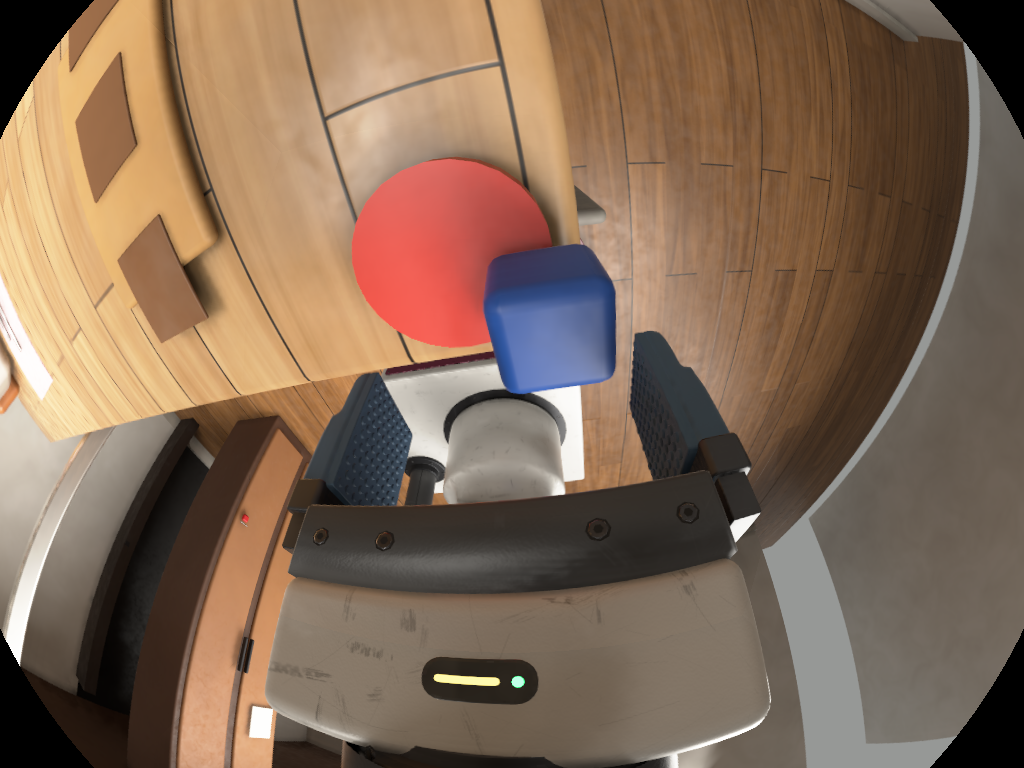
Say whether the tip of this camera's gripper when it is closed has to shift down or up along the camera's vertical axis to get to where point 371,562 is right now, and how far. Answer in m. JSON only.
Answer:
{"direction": "down", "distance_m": 0.034}

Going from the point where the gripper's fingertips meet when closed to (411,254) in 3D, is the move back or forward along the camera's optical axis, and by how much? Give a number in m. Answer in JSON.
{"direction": "forward", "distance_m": 0.020}

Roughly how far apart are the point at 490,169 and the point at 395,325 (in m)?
0.095

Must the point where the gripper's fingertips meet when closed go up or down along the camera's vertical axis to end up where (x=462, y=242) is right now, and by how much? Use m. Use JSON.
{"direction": "up", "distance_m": 0.068}

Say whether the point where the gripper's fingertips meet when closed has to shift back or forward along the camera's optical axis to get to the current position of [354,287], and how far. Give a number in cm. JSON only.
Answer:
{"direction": "forward", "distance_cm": 4.8}

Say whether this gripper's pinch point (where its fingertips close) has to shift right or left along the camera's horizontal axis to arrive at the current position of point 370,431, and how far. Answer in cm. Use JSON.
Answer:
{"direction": "left", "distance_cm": 4.8}

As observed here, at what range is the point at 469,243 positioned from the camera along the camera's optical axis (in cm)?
14.8

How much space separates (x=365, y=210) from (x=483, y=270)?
64 millimetres

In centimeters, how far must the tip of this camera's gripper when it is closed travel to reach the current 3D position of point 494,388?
38.9

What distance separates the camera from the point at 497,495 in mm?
443

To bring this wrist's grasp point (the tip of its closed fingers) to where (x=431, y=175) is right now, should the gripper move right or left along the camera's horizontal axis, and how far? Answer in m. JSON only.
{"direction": "left", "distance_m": 0.034}

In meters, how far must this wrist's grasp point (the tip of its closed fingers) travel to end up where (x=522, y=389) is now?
0.011

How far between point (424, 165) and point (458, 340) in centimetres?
9.3

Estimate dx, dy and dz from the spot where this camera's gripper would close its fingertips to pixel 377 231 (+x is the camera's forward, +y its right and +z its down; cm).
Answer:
(1.1, -6.3, -7.4)

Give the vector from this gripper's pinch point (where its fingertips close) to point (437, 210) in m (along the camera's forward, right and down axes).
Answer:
(0.006, -0.032, -0.080)

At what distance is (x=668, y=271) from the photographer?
1.088m

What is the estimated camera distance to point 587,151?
836 mm

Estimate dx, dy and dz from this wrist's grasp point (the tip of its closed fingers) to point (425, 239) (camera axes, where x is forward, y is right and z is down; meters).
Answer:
(0.015, -0.039, -0.070)

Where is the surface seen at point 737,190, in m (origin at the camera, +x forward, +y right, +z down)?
(0.861, 0.772, -0.662)

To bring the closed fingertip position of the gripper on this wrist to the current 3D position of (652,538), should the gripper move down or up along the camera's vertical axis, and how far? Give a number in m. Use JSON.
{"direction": "down", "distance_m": 0.026}
